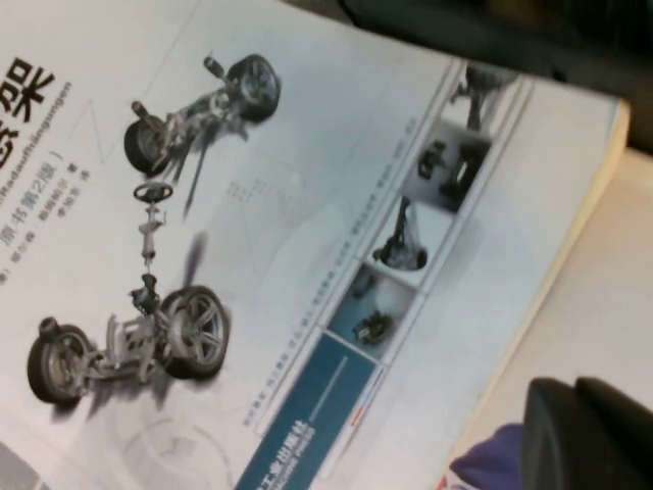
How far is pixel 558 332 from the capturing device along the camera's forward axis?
19.7 cm

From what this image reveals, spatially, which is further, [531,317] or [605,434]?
[531,317]

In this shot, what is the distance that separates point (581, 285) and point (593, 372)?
0.088 ft

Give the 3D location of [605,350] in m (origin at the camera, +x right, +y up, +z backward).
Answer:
(0.085, -0.028, -0.190)

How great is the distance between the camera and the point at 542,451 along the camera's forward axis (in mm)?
105

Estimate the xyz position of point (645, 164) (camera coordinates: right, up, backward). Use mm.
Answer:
(99, 29, -193)

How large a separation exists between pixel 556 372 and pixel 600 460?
11.6 cm

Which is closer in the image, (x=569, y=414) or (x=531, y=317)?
(x=569, y=414)

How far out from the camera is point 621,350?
0.19 m

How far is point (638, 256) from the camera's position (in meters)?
0.19

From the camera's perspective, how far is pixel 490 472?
19.9cm

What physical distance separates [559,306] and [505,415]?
3.9cm

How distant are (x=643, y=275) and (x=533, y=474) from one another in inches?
4.06

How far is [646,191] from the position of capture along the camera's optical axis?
192mm

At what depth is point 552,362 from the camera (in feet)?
0.64

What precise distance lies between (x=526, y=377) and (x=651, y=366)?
0.04 metres

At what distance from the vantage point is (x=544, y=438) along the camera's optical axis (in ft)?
0.34

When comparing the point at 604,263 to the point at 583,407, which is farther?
the point at 604,263

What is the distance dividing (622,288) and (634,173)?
36 millimetres

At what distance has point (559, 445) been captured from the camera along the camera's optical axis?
0.09 metres

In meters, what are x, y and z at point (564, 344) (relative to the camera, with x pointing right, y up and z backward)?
(0.075, -0.027, -0.196)
